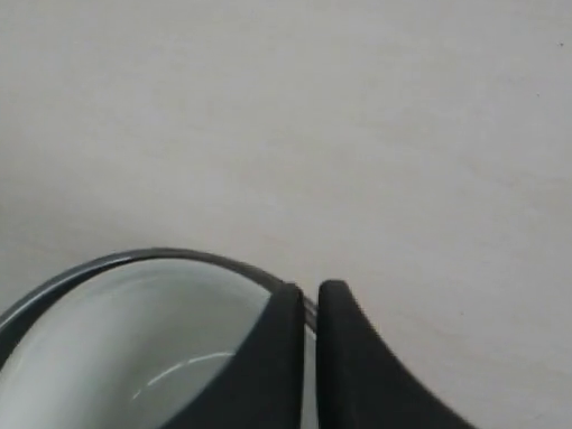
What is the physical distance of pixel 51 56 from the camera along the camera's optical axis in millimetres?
307

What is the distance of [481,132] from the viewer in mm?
234

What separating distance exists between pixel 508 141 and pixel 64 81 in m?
0.228

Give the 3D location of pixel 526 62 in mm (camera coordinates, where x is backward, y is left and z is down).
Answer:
(-237, -106, -67)

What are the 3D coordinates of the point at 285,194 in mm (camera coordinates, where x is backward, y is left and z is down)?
(-250, 0, -9)

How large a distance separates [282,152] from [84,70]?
124 millimetres

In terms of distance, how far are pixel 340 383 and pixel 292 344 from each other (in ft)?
0.045

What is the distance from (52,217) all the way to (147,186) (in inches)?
2.00

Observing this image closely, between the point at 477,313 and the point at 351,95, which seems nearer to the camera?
the point at 477,313

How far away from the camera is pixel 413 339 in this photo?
0.220m

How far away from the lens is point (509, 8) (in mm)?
246

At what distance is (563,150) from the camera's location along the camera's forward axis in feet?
0.734

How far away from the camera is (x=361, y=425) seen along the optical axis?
68mm

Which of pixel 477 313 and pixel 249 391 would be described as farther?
pixel 477 313

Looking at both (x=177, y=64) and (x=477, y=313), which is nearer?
(x=477, y=313)

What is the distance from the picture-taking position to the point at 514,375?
20.8 centimetres

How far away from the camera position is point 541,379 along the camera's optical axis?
0.674 feet
